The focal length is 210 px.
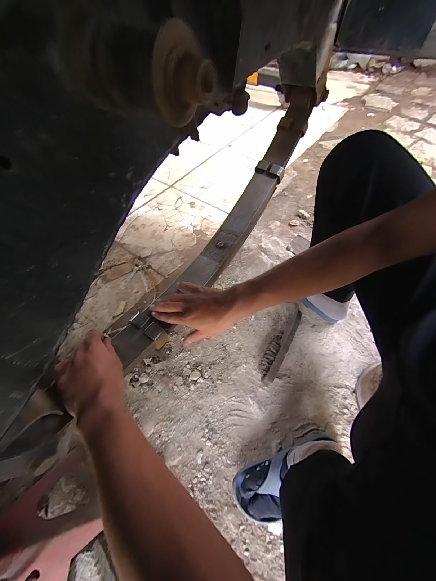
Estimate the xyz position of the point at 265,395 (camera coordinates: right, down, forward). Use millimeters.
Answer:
(125, 276, 565)

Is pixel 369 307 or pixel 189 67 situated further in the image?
pixel 369 307

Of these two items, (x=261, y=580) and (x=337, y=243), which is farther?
(x=261, y=580)

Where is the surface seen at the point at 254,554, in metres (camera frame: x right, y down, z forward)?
(0.075, 0.543, 0.441)

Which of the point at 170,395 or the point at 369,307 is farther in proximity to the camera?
the point at 170,395

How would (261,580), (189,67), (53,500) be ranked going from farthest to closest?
(53,500), (261,580), (189,67)

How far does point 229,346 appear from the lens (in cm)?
63.5

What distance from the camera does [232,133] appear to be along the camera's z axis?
1.39m

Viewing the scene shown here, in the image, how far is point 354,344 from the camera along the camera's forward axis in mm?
624

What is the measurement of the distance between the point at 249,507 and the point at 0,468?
454mm

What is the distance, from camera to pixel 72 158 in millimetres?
149

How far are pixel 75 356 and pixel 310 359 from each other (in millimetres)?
559

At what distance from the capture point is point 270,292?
0.32 metres

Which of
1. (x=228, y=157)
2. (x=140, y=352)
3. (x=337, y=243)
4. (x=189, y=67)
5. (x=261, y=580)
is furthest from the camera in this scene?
(x=228, y=157)

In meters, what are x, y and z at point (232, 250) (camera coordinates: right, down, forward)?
(0.036, -0.096, 0.512)

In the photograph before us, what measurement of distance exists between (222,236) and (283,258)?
0.33 m

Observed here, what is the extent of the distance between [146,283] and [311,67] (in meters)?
0.70

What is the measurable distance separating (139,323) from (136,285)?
16.05 inches

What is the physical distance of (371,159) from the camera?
0.36 meters

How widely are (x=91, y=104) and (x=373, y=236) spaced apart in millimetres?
321

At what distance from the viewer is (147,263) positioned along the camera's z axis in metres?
0.82

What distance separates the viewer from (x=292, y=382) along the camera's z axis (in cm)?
58.2

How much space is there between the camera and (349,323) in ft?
2.17
